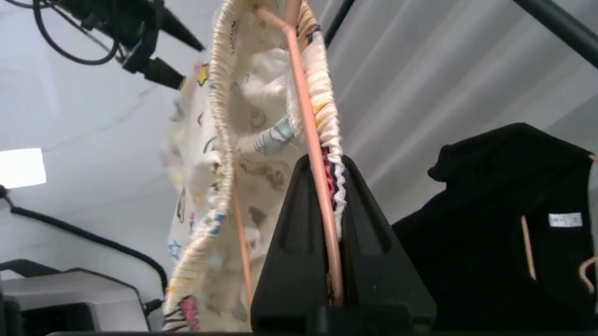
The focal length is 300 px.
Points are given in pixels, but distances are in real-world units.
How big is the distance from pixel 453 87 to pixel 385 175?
49.6cm

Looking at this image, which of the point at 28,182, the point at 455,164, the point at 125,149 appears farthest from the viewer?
the point at 125,149

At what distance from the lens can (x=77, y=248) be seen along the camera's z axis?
971 millimetres

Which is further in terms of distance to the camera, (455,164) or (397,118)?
(397,118)

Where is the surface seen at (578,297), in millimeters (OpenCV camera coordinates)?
(339, 158, 365)

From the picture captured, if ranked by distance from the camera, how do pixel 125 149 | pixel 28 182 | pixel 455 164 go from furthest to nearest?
pixel 125 149
pixel 28 182
pixel 455 164

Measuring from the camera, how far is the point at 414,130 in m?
1.274

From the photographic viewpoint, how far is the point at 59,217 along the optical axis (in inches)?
39.40

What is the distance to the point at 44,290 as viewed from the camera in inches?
25.87

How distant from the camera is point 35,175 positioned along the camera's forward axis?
104.3cm

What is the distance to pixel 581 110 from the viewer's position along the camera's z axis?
0.837m

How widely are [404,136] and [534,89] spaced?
494 millimetres

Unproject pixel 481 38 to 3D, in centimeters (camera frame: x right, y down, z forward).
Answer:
(60.7, -42.8, 100.1)

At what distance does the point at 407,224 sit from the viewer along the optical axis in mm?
726

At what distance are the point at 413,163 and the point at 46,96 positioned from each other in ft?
5.110

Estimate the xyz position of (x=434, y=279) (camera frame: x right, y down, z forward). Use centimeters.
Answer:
(24.8, 20.5, 55.1)

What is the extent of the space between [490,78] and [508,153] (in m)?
0.582

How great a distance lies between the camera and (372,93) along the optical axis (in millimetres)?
1413

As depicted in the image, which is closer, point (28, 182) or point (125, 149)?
point (28, 182)

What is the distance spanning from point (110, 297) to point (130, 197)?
49.4cm

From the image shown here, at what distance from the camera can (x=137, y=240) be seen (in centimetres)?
107.2

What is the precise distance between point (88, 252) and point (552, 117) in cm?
150.0

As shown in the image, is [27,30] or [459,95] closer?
[459,95]
